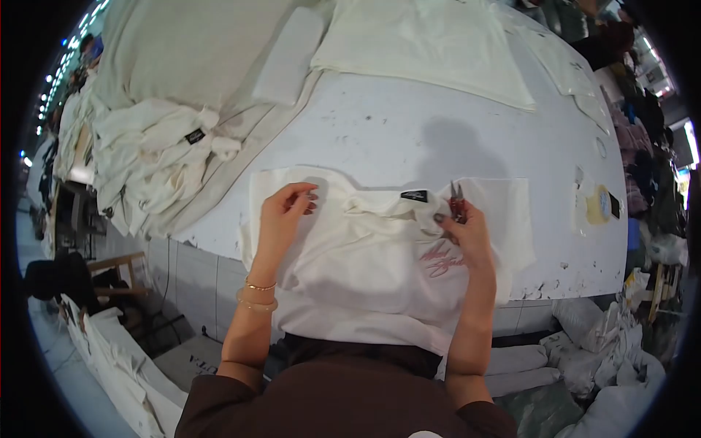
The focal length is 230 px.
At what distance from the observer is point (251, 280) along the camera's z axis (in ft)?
0.922

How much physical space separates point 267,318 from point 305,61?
0.522 meters

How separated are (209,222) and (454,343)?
1.752ft

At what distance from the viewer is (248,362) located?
261 millimetres

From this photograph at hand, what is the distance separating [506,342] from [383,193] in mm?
1398

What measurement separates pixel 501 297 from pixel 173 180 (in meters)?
0.726

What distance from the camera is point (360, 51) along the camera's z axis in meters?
0.418

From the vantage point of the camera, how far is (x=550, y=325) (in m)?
1.071

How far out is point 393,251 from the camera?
14.86 inches

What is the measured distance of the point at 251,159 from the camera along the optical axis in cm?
40.0

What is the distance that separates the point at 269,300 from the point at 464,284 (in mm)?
346

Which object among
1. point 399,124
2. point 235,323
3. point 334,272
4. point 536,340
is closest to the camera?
point 235,323

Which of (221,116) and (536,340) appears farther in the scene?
(536,340)

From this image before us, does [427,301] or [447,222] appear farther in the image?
[427,301]

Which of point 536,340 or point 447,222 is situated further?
point 536,340

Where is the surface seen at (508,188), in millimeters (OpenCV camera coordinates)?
(314, -64, 400)

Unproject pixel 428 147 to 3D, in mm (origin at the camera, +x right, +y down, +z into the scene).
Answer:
(131, -140, 411)

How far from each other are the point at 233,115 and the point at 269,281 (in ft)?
1.169

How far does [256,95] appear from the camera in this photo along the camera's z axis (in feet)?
1.260

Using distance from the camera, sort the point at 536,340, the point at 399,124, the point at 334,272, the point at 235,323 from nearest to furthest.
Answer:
the point at 235,323 → the point at 334,272 → the point at 399,124 → the point at 536,340

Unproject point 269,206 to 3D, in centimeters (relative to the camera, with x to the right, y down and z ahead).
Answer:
(-13.3, -1.8, 30.5)

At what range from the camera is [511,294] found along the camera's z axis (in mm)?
383

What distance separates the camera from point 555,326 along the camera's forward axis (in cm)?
105.2
